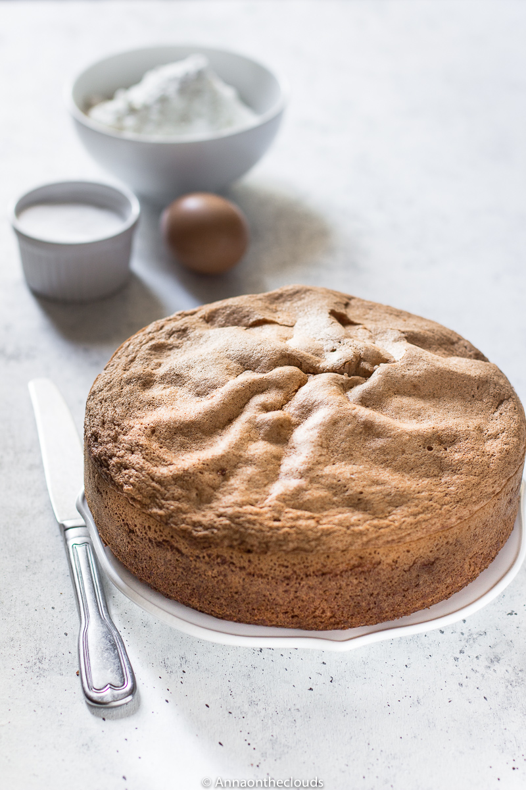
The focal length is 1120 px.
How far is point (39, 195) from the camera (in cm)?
71.9
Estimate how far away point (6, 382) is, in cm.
65.4
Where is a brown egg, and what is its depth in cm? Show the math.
Pixel: (205, 232)
Opposite edges: (165, 209), (242, 255)
Span in the image = √((242 − 165)² + (255 − 209)²) = 90 px
Physical span ≈ 5.8 cm
Depth = focal length × physical span / span in the image = 1120 × 5.8 / 90 = 72.2 cm
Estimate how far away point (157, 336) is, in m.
0.572
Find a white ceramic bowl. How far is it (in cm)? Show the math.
Pixel: (175, 154)
Opposite edges: (75, 124), (277, 126)
Span in the image = √((277 − 75)² + (126 − 124)²) = 202 px
Physical span ≈ 13.7 cm
Depth = focal length × physical span / span in the image = 1120 × 13.7 / 202 = 76.0 cm
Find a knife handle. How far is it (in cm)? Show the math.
Pixel: (97, 629)
Opposite edges: (75, 528), (114, 706)
Span in the image = √((114 − 75)² + (706 − 528)²) = 182 px
Physical span ≈ 8.3 cm
Depth = focal length × physical span / span in the image = 1120 × 8.3 / 182 = 51.1 cm
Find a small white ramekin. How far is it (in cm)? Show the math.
Pixel: (77, 257)
Opposite edges: (46, 296), (114, 187)
Span in the image = √((114 − 46)² + (296 − 187)²) = 128 px
Physical span ≈ 8.1 cm
Depth = focal length × physical span / span in the image = 1120 × 8.1 / 128 = 70.9 cm
